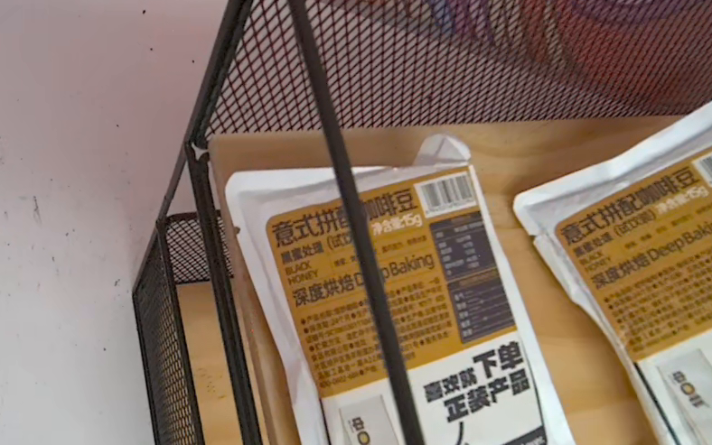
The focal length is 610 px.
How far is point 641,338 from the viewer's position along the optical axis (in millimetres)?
243

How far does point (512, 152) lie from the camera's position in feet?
0.906

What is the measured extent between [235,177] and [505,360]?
0.106 meters

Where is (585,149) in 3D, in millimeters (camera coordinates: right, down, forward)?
(95, -27, 297)

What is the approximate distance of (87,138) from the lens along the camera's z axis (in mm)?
364

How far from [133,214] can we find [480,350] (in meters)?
0.236

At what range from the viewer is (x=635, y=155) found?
10.59 inches

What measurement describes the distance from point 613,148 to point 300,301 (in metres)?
0.182

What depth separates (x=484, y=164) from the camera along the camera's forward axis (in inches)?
10.50

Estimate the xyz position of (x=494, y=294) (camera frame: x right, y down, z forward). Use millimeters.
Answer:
(44, 24, 218)

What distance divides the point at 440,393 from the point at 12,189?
0.893 feet

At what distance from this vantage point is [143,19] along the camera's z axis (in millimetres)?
415

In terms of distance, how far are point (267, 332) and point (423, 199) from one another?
6.7cm

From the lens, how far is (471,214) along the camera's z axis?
221mm

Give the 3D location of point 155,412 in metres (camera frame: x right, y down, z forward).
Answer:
(-0.112, 0.100, 0.316)

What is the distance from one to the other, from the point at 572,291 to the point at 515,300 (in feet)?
0.125

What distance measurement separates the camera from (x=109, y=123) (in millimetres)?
374

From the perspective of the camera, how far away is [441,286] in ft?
0.679
